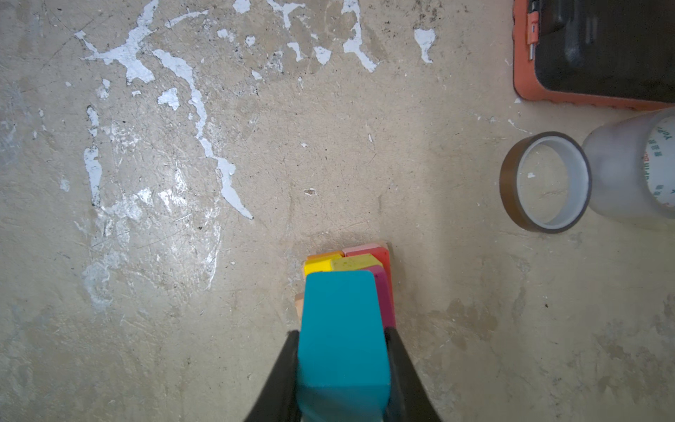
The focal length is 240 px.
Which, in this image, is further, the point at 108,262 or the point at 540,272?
the point at 540,272

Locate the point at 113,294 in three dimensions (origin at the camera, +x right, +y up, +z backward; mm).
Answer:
(-173, -61, -183)

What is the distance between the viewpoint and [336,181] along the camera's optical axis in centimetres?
21.0

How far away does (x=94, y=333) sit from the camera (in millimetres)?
181

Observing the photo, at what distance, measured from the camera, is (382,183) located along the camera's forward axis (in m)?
0.217

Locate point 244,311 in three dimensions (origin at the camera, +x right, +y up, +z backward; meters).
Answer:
(-0.077, -0.080, -0.199)

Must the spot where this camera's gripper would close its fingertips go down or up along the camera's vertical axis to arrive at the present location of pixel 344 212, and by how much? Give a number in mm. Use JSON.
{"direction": "up", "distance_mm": 48}

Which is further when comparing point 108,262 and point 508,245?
point 508,245

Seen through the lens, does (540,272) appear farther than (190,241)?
Yes

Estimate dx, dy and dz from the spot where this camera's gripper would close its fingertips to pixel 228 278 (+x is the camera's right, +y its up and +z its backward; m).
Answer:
(-0.088, -0.002, -0.102)

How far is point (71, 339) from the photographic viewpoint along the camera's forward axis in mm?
179

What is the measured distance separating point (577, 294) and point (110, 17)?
1.607 feet

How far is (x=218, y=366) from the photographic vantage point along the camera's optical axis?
0.196m

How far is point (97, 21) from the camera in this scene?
17.9 centimetres

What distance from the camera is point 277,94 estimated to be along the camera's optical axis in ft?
0.657

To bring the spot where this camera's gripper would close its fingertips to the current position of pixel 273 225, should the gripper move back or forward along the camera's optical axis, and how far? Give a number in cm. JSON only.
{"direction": "forward", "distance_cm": 10.7}

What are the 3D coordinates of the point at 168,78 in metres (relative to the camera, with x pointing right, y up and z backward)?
(-0.132, 0.097, -0.187)

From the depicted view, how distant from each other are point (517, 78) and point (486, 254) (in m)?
0.160

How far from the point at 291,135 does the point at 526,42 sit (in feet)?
0.731

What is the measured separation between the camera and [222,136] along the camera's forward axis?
194 millimetres

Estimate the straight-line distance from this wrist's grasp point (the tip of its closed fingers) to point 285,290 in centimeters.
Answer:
11.8

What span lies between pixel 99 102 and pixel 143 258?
11.5 centimetres

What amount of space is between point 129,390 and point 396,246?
0.795 ft

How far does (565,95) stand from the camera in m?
0.217

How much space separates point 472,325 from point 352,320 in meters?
0.206
